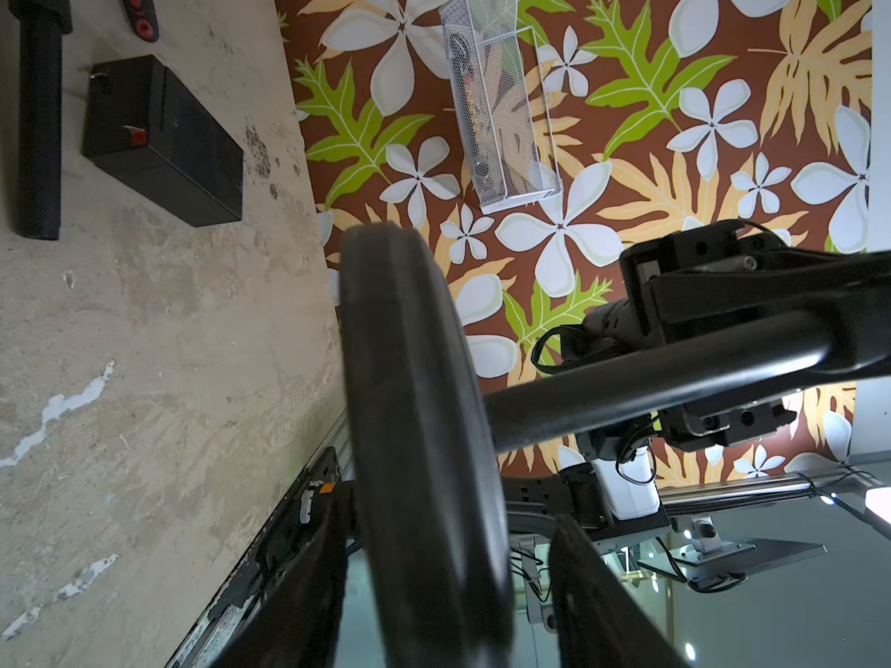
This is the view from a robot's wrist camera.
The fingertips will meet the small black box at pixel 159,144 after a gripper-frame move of 7.8 inches left, 2.8 inches up and 8.5 inches forward.
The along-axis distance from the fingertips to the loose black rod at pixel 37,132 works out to 6.5 inches.
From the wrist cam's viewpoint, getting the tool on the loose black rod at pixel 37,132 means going up.
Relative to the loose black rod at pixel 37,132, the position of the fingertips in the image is lower.
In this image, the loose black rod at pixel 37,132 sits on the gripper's left.
